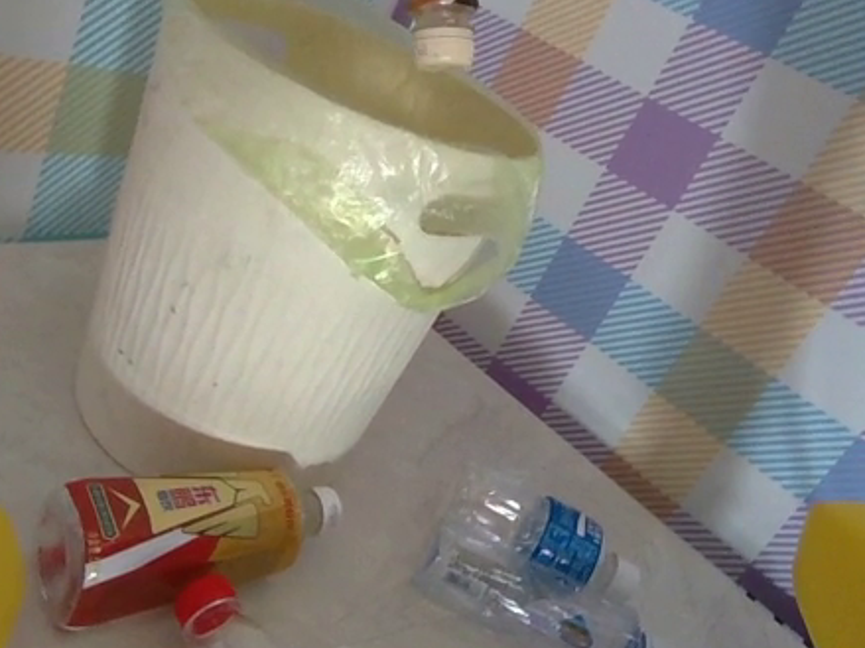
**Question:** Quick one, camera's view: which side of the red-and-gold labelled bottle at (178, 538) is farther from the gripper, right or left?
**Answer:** left

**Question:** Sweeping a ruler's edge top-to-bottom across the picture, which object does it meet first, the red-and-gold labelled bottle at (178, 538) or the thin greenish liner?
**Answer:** the thin greenish liner

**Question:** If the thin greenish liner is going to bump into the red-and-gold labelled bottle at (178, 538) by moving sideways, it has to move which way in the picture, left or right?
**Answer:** left

